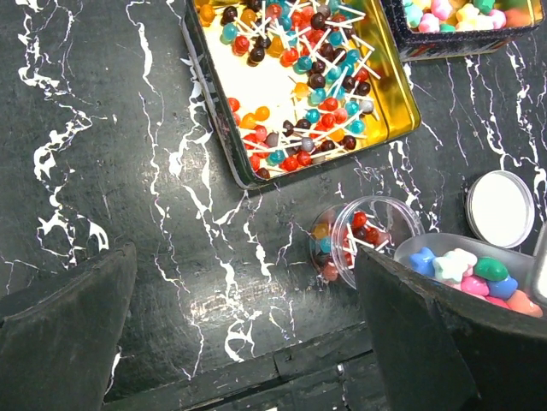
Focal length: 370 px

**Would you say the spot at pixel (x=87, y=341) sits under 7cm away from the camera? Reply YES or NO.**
NO.

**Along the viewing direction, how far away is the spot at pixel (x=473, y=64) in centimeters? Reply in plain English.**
It's 43.5cm away.

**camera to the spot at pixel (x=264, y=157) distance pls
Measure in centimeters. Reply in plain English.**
That's 33.4cm.

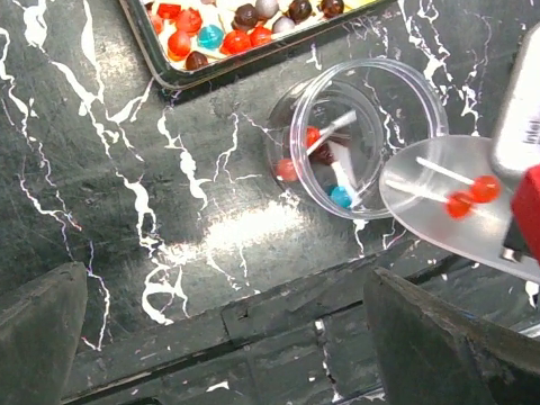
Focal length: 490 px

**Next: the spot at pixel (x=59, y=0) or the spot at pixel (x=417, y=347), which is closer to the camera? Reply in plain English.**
The spot at pixel (x=417, y=347), it seems.

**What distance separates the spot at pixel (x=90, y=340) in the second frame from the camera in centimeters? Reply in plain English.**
Roughly 28.0cm from the viewpoint.

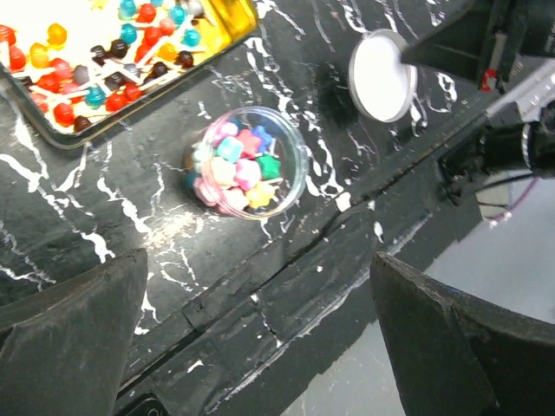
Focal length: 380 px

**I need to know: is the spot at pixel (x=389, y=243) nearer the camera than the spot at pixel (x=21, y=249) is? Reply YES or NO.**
NO.

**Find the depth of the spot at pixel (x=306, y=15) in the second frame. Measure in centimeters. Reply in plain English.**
Roughly 28.1cm.

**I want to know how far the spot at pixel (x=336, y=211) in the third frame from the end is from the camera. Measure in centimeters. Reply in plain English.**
Its depth is about 35.8cm.

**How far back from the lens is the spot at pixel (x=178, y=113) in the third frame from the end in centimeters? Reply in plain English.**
About 32.7cm from the camera.

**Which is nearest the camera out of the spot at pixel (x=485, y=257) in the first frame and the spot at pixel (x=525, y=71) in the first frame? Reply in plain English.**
The spot at pixel (x=485, y=257) in the first frame is closest.

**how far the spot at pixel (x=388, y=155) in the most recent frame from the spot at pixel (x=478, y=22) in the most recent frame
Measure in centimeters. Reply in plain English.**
The distance is about 15.6cm.

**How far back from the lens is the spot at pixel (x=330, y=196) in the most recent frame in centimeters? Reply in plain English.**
It's 38.8cm away.

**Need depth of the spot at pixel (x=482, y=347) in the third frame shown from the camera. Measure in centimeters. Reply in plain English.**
7.5cm.

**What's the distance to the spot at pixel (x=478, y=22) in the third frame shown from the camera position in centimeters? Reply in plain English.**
That's 31.3cm.

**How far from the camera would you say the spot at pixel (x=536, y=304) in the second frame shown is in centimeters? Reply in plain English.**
Roughly 37.4cm.

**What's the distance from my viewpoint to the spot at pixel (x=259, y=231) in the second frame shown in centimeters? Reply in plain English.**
Close to 30.4cm.

